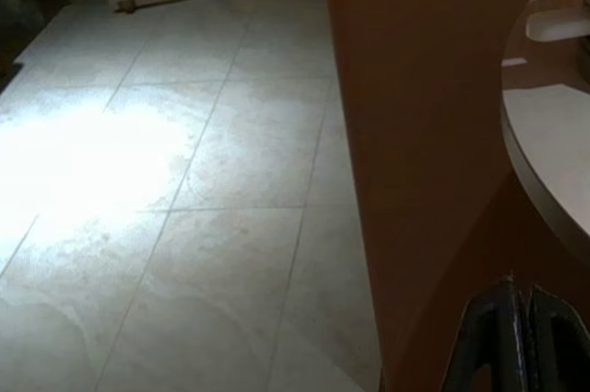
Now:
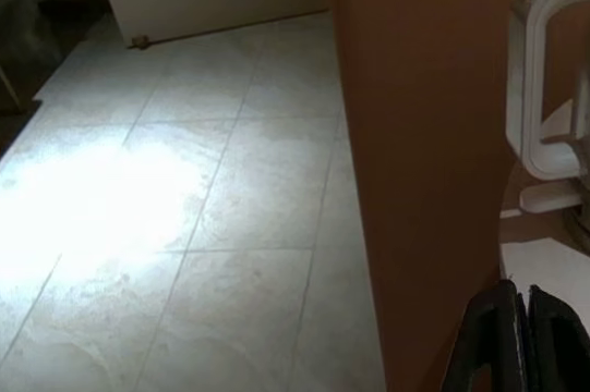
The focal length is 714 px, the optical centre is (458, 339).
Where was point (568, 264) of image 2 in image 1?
[585, 110]
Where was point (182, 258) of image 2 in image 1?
[166, 217]
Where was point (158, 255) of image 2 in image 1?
[140, 214]
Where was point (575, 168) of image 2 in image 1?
out of view
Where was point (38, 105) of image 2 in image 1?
[19, 68]
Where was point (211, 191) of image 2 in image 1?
[197, 150]
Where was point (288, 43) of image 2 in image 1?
[281, 5]
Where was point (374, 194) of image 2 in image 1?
[361, 104]
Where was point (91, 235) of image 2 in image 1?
[70, 195]
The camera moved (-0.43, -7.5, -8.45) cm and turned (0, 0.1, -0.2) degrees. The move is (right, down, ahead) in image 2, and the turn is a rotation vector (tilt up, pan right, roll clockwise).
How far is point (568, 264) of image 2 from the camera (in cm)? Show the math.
Match in image 1: (585, 110)
Lens distortion: small
Corrected for the turn = (585, 110) rotated by (0, -0.1, 0.2) degrees = (585, 111)
Shift in y = 111 - 264 = -153 px
Pixels from centre = 111 - 339 = -228 px
Depth = (focal length * move down - pixels from centre * move ahead) / shift = (714 * (-7.5) - (-228) * (-8.45)) / (-153) = (-5355 - 1926.6) / (-153) = -7281.6 / (-153) = 47.6 cm
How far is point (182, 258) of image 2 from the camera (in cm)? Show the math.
Match in image 1: (166, 217)
Lens distortion: small
Corrected for the turn = (166, 217) rotated by (0, -0.1, 0.2) degrees = (165, 216)
Shift in y = 216 - 258 = -42 px
Pixels from centre = 216 - 339 = -123 px
Depth = (focal length * move down - pixels from centre * move ahead) / shift = (714 * (-7.5) - (-123) * (-8.45)) / (-42) = (-5355 - 1039.35) / (-42) = -6394.35 / (-42) = 152.2 cm
